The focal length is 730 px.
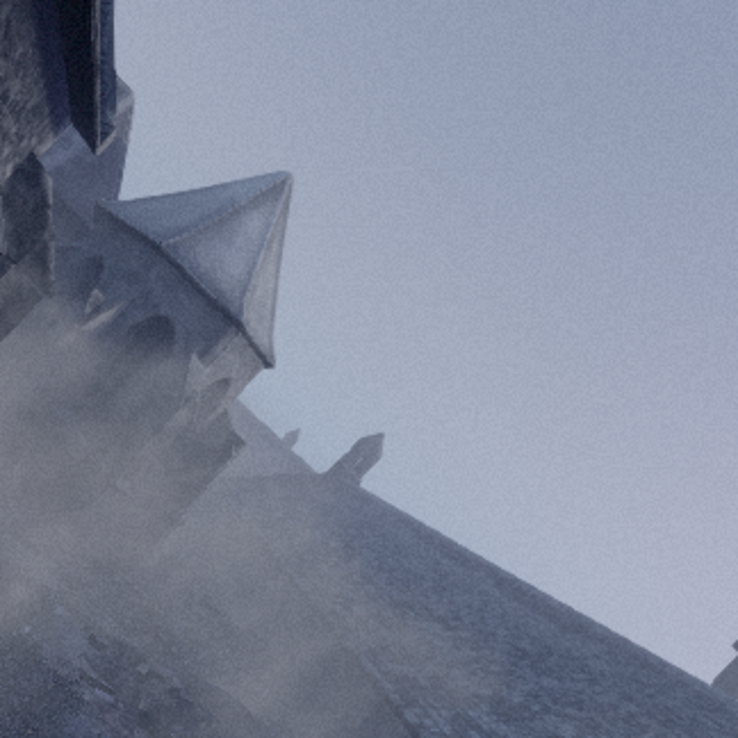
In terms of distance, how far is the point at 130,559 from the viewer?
20114mm

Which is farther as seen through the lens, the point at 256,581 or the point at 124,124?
the point at 256,581

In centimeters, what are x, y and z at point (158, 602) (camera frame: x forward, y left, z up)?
(1908, 593, -656)

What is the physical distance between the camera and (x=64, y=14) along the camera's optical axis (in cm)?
726

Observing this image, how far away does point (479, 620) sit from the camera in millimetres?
25354

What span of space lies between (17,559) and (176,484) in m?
6.79

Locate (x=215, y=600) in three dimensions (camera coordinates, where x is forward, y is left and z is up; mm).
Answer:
(28664, 6442, -9659)

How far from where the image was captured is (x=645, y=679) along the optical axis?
847 inches

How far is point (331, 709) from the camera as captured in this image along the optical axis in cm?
2045

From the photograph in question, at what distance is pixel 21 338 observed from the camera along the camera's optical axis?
18.9m

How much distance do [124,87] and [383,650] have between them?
20724 mm

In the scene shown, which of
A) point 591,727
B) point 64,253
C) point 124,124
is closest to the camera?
point 591,727

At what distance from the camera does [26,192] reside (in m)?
10.3

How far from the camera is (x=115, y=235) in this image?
19366 millimetres

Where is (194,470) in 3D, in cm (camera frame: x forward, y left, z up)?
(2097, 525, -306)

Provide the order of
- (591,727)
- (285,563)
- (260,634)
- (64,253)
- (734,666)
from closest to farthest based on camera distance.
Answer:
1. (591,727)
2. (64,253)
3. (260,634)
4. (285,563)
5. (734,666)

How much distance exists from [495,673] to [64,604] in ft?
41.9

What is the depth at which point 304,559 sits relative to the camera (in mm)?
31146

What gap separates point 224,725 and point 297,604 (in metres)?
12.5

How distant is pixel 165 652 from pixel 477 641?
37.1 ft

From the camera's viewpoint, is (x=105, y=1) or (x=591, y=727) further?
(x=591, y=727)

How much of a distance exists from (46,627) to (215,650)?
920 centimetres

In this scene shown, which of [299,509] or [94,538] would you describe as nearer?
[94,538]
